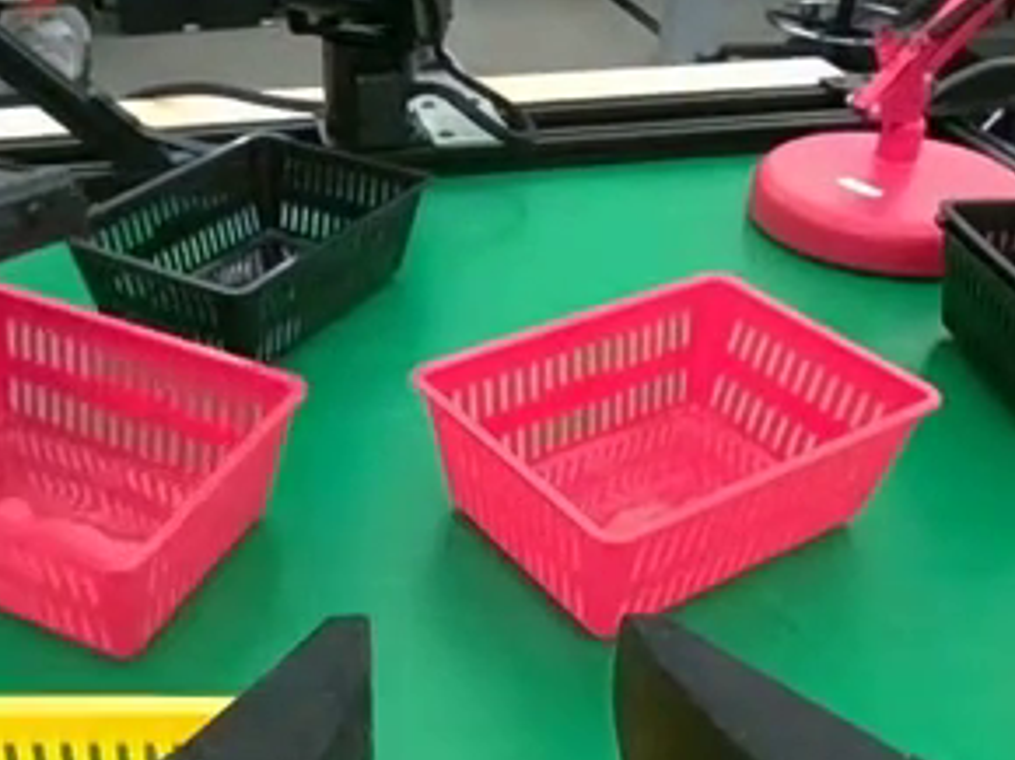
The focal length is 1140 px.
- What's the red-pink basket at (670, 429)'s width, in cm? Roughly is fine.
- It's about 16 centimetres across.
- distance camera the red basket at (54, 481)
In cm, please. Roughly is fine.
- Around 43 centimetres.
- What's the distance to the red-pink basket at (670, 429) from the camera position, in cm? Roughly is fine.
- About 46 centimetres from the camera.
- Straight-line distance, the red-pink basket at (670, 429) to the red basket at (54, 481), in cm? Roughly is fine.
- They're about 25 centimetres apart.
